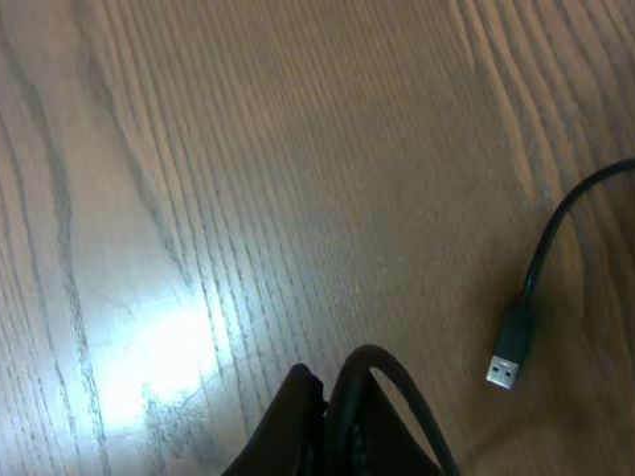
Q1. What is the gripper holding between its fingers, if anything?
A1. It doesn't appear to be holding anything.

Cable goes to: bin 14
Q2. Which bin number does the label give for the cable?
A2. Bin 14

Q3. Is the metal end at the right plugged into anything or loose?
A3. It is loose and not plugged into anything.

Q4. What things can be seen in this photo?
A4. A brown wood-grain surface with a bright reflection, a black USB cable, and part of a black gripper with a black loop in front of it.

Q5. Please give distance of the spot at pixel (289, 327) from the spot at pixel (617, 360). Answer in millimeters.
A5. 162 millimetres.

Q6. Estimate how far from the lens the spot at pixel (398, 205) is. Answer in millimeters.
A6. 222 millimetres.

